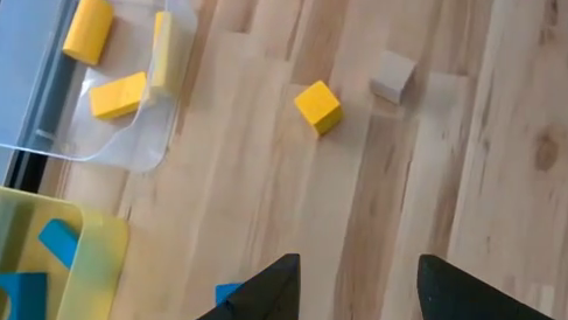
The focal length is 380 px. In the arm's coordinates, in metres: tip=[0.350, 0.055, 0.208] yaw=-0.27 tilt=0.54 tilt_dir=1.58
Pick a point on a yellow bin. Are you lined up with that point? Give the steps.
Yellow bin: at (4, 215)
Going straight down, the gripper lands at: (385, 273)
Gap right in the picture ≈ -0.354 m
Gap up in the picture ≈ 0.052 m
Picture right, in the arm's axes = (cos(yaw), sin(yaw)) = (cos(-0.27), sin(-0.27)) = (0.964, -0.267)
Picture up, in the arm's axes = (-sin(yaw), cos(yaw)) = (0.267, 0.964)
Move = gap right × picture right + gap up × picture up = -0.354 × (0.964, -0.267) + 0.052 × (0.267, 0.964) = (-0.327, 0.145) m
Target = tip + move = (0.350, 0.055) + (-0.327, 0.145) = (0.023, 0.200) m
Length of the move = √((-0.327)² + 0.145²) = 0.358 m
Lined up (within 0.02 m)? 0.358 ≥ 0.02, so no
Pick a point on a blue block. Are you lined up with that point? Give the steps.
Blue block: at (57, 237)
Going straight down, the gripper lands at: (385, 273)
Gap right in the picture ≈ -0.302 m
Gap up in the picture ≈ 0.031 m
Picture right, in the arm's axes = (cos(yaw), sin(yaw)) = (cos(-0.27), sin(-0.27)) = (0.964, -0.267)
Picture up, in the arm's axes = (-sin(yaw), cos(yaw)) = (0.267, 0.964)
Move = gap right × picture right + gap up × picture up = -0.302 × (0.964, -0.267) + 0.031 × (0.267, 0.964) = (-0.283, 0.111) m
Target = tip + move = (0.350, 0.055) + (-0.283, 0.111) = (0.067, 0.166) m
Length of the move = √((-0.283)² + 0.111²) = 0.304 m
Lined up (within 0.02 m)? 0.304 ≥ 0.02, so no
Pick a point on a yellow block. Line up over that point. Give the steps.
Yellow block: at (84, 41)
Going straight down, the gripper lands at: (385, 273)
Gap right in the picture ≈ -0.286 m
Gap up in the picture ≈ 0.223 m
Picture right, in the arm's axes = (cos(yaw), sin(yaw)) = (cos(-0.27), sin(-0.27)) = (0.964, -0.267)
Picture up, in the arm's axes = (-sin(yaw), cos(yaw)) = (0.267, 0.964)
Move = gap right × picture right + gap up × picture up = -0.286 × (0.964, -0.267) + 0.223 × (0.267, 0.964) = (-0.216, 0.291) m
Target = tip + move = (0.350, 0.055) + (-0.216, 0.291) = (0.134, 0.346) m
Length of the move = √((-0.216)² + 0.291²) = 0.362 m
Already lined up (within 0.02 m)? 0.362 ≥ 0.02, so no
